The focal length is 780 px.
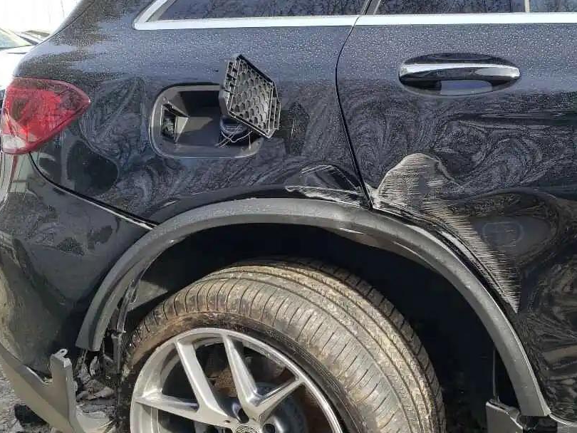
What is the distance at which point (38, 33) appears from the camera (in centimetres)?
1507

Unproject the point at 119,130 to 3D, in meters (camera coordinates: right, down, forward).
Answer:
(-0.43, -0.22, 2.10)

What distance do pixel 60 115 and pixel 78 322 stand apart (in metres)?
0.56

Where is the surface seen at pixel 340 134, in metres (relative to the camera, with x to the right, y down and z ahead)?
(0.13, -0.20, 1.89)

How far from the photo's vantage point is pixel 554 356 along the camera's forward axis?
5.98 feet

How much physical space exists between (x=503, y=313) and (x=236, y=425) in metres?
0.79

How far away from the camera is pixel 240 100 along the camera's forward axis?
1924mm

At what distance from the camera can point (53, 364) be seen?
2.26 m

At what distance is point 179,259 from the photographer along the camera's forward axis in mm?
2256

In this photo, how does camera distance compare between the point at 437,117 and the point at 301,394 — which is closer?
the point at 437,117

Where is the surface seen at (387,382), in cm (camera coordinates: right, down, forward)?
(25, 41, 195)

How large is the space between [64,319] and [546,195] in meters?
1.34

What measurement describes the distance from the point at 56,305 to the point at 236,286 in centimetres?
54

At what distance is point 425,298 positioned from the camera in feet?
7.03

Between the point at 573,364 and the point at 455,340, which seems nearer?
the point at 573,364

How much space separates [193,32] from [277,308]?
752 millimetres

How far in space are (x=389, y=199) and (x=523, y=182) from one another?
32 cm

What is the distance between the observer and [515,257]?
179cm

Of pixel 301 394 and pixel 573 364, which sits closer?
pixel 573 364

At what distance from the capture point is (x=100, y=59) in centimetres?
216

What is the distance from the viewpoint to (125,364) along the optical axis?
7.46 ft
